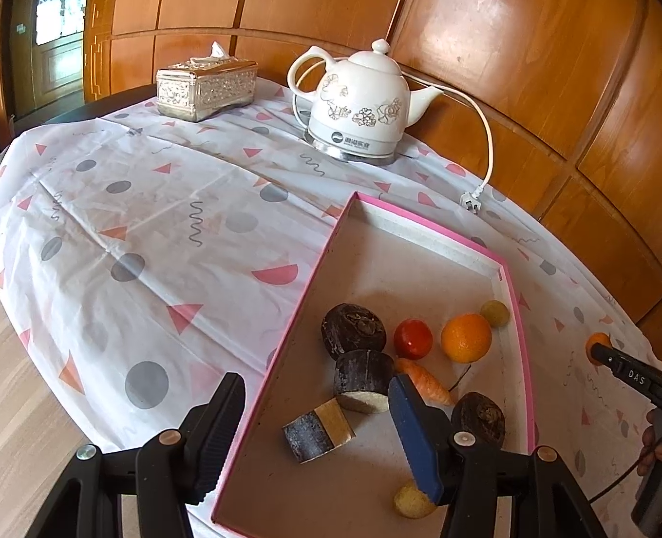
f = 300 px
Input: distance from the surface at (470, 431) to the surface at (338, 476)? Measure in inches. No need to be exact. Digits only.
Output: 3
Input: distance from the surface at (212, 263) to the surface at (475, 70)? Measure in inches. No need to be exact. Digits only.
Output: 20
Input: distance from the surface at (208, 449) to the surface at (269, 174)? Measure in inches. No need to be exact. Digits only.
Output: 13
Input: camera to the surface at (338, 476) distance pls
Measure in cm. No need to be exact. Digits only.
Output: 14
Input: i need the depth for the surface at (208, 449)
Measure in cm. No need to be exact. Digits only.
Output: 7
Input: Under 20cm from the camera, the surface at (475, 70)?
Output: No.
